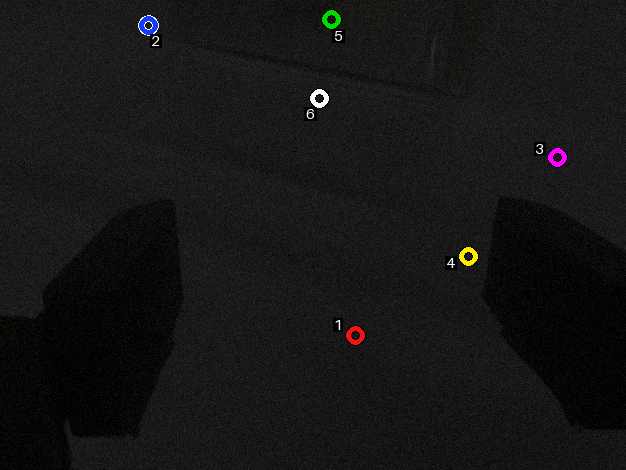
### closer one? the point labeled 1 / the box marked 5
the point labeled 1

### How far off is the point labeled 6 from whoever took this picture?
roughly 20.7 centimetres

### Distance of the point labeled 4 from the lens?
roughly 15.9 centimetres

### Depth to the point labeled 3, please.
roughly 18.3 centimetres

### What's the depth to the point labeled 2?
roughly 24.3 centimetres

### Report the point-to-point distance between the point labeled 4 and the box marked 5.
roughly 14.0 centimetres

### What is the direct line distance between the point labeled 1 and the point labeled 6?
roughly 10.7 centimetres

